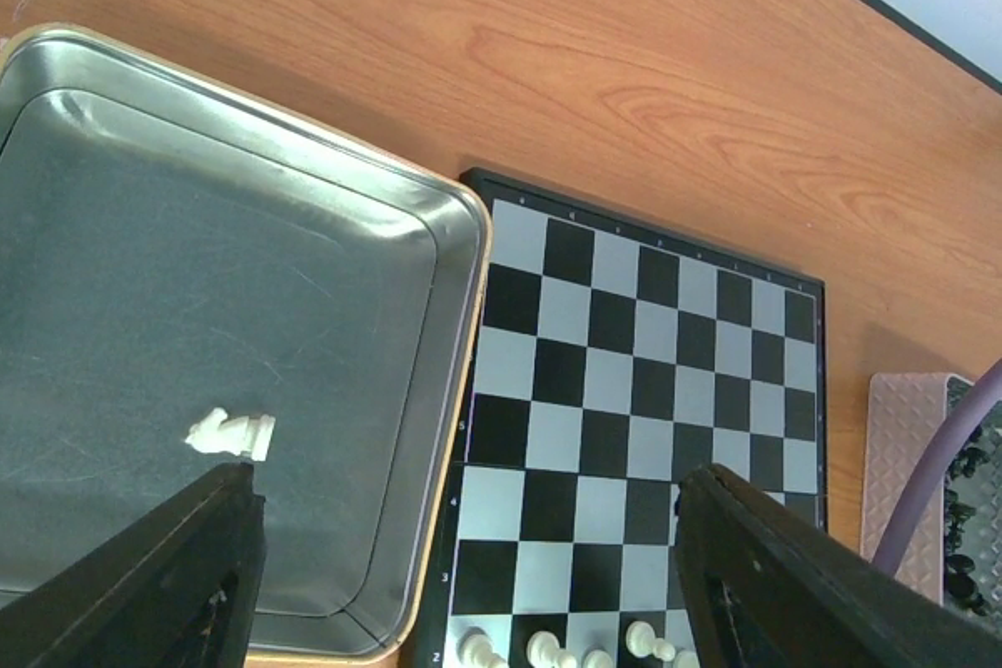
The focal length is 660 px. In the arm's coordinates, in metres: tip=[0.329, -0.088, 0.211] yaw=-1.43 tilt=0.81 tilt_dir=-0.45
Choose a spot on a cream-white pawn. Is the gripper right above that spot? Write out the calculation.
Cream-white pawn: at (480, 643)
Where the gripper would land: (233, 446)
Offset right in the picture ≈ 0.106 m
Offset up in the picture ≈ -0.085 m
Picture right, in the arm's axes = (cos(yaw), sin(yaw)) = (cos(-1.43), sin(-1.43)) = (0.140, -0.990)
Picture up, in the arm's axes = (-sin(yaw), cos(yaw)) = (0.990, 0.140)
Move = offset right × picture right + offset up × picture up = 0.106 × (0.140, -0.990) + (-0.085) × (0.990, 0.140) = (-0.069, -0.117) m
Target = tip + move = (0.329, -0.088) + (-0.069, -0.117) = (0.260, -0.205) m
Distance to move = √((-0.069)² + (-0.117)²) = 0.136 m
Lined up (within 0.02 m)? 0.136 ≥ 0.02, so no
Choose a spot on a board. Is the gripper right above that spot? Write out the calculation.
Board: at (647, 354)
Where the gripper would land: (233, 446)
Offset right in the picture ≈ 0.213 m
Offset up in the picture ≈ 0.044 m
Picture right, in the arm's axes = (cos(yaw), sin(yaw)) = (cos(-1.43), sin(-1.43)) = (0.140, -0.990)
Picture up, in the arm's axes = (-sin(yaw), cos(yaw)) = (0.990, 0.140)
Move = offset right × picture right + offset up × picture up = 0.213 × (0.140, -0.990) + 0.044 × (0.990, 0.140) = (0.073, -0.205) m
Target = tip + move = (0.329, -0.088) + (0.073, -0.205) = (0.402, -0.293) m
Distance to move = √(0.073² + (-0.205)²) = 0.218 m
Lined up (within 0.02 m)? 0.218 ≥ 0.02, so no
